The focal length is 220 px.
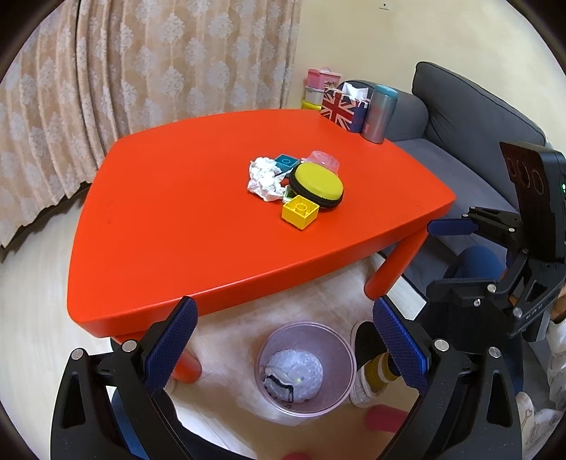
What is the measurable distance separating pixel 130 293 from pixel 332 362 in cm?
48.3

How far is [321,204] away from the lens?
0.866 feet

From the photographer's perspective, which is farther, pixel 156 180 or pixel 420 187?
pixel 420 187

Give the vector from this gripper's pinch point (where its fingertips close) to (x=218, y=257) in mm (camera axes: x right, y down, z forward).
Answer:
(-70, -17, 87)

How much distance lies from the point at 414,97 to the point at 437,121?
172mm

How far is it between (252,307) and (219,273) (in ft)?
1.663

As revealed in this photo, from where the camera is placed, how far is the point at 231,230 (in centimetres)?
24.4

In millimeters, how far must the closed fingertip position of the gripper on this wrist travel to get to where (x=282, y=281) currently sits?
102

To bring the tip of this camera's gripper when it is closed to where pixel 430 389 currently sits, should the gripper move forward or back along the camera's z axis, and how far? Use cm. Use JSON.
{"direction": "back", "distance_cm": 8.8}

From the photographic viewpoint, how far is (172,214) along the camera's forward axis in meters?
0.250

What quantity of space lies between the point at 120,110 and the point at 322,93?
4.393 feet

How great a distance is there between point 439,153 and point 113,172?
112.0cm

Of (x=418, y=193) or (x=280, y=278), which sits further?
(x=418, y=193)

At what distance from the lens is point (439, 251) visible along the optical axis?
0.622 m

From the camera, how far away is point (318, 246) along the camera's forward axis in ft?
0.801

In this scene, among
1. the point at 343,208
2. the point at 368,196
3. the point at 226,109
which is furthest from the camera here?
the point at 226,109

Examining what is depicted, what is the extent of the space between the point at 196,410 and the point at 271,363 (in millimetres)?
266

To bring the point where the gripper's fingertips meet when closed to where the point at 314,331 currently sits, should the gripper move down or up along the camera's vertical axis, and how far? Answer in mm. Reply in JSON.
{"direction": "down", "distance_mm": 176}

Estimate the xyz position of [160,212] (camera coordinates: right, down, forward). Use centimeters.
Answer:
(-16.4, -3.6, 25.0)

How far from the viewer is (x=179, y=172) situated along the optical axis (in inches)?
12.39

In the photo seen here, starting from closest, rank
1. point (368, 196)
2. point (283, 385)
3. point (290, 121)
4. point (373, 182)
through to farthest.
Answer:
point (368, 196) < point (373, 182) < point (283, 385) < point (290, 121)

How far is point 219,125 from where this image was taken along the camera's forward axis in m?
0.465

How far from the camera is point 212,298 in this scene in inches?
7.81

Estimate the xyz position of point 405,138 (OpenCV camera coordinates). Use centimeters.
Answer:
(50.9, -42.8, 75.0)

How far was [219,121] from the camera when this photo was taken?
0.487 meters

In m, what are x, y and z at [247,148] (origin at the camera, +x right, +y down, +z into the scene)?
(-0.074, -0.173, 0.385)

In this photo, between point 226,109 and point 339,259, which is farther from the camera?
point 226,109
